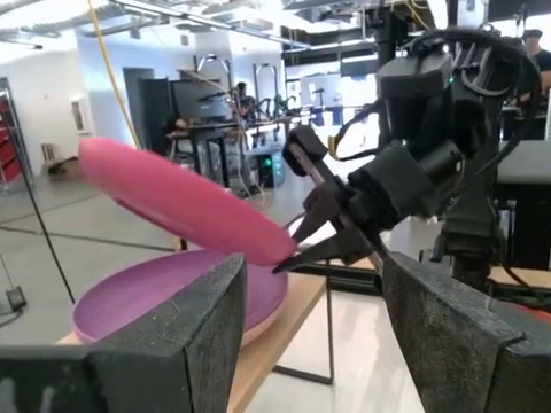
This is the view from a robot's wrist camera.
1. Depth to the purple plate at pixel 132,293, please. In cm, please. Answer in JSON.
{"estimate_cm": 39}
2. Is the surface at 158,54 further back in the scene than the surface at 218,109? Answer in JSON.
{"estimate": true}
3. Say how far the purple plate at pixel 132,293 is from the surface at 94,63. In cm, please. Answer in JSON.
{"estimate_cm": 597}
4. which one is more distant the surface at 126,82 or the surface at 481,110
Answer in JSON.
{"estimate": "surface at 126,82"}
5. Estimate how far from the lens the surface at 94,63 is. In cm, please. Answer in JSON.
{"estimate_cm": 539}
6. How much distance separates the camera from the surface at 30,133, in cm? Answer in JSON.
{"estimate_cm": 559}
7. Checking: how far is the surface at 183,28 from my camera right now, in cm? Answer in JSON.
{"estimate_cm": 509}
